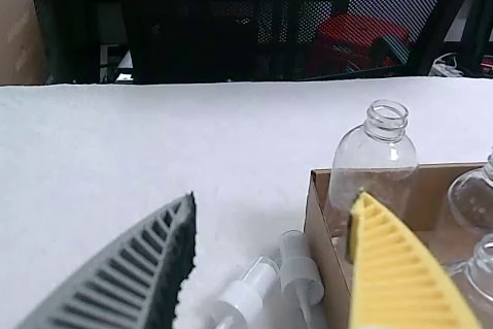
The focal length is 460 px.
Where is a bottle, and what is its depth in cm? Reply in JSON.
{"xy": [374, 163], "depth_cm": 26.9}
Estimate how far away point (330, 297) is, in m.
0.29
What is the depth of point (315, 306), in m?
0.30
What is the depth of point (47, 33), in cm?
186.3
